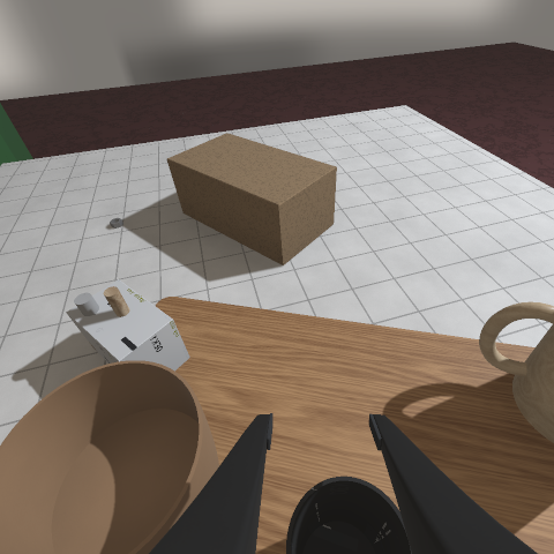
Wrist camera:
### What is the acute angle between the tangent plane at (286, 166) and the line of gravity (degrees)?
~90°

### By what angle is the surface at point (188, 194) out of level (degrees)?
~90°

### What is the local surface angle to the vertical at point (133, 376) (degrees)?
~1°

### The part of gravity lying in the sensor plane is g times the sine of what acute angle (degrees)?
~47°

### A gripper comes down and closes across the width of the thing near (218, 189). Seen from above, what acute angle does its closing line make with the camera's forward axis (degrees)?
~41°

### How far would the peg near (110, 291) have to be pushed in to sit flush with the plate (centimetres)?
~2 centimeters

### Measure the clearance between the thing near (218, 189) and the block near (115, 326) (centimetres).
~13 centimeters

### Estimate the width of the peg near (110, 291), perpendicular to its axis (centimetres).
~1 centimeter

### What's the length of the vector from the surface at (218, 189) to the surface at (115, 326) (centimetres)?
~18 centimeters

